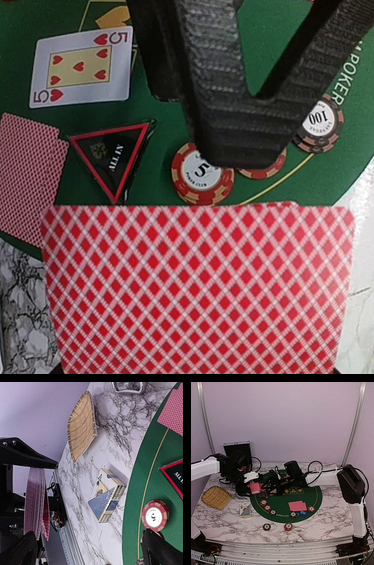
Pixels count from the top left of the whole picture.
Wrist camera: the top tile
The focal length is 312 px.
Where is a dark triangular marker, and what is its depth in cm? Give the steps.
Pixel: (111, 154)
Edges: (109, 130), (122, 196)
Apparent size = sqrt((122 - 109)^2 + (196 - 130)^2) = 67 px
Actual size: about 4.8 cm
Distance = focal length * actual size / apparent size = 312 * 4.8 / 67 = 22.4 cm
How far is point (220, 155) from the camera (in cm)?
5.9
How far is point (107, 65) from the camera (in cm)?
22.0
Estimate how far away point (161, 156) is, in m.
0.22
